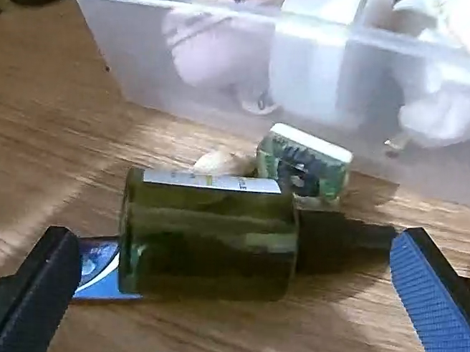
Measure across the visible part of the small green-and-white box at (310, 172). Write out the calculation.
Physical span ≈ 3.7 cm
Edge pixels: (257, 150), (345, 187)
Apparent span = √((345 - 257)² + (187 - 150)²) = 95 px
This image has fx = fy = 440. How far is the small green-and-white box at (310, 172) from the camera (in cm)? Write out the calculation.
Depth = focal length · physical span / apparent span = 440 · 3.7 / 95 = 17.1 cm
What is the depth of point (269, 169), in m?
0.172
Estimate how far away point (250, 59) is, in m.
0.155
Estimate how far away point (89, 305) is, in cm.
15.4
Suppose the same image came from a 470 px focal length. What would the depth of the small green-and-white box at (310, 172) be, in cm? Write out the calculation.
Depth = focal length · physical span / apparent span = 470 · 3.7 / 95 = 18.3 cm
